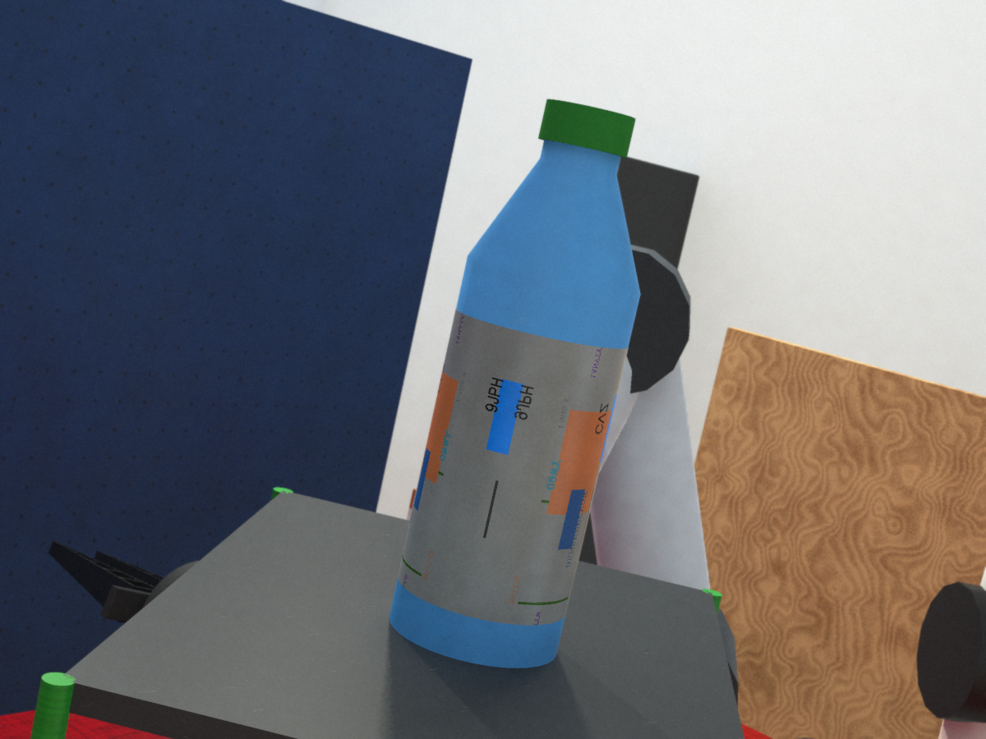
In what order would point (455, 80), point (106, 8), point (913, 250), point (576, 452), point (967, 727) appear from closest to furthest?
1. point (576, 452)
2. point (967, 727)
3. point (106, 8)
4. point (455, 80)
5. point (913, 250)

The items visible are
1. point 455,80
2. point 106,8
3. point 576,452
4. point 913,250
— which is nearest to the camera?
point 576,452

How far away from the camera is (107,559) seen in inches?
36.89

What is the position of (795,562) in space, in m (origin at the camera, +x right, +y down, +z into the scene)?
(0.328, 0.209, 1.554)

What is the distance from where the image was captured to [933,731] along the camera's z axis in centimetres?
144.6

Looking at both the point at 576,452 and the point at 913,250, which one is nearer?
the point at 576,452

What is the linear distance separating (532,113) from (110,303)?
3.018 meters

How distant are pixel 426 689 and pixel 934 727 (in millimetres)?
1143

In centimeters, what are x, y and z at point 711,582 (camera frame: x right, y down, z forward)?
(24.7, 24.1, 162.2)

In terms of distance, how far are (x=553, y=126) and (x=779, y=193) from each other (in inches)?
138.11

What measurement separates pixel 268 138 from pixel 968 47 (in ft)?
8.767

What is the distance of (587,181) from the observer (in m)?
0.461

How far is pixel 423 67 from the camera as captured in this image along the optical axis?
1.561m

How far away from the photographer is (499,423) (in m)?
0.457

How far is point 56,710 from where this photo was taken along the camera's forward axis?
1.249 feet

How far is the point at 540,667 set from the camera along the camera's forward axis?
478 millimetres

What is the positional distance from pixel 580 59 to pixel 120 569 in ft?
11.255

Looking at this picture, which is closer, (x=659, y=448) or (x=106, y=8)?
(x=659, y=448)

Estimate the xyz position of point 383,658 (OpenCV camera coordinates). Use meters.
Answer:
(-0.035, 0.091, 0.453)

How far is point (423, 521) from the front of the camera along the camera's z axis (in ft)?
1.557

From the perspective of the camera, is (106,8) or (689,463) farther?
(106,8)

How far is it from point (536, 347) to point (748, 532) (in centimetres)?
118.7

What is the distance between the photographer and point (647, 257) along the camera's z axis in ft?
2.674
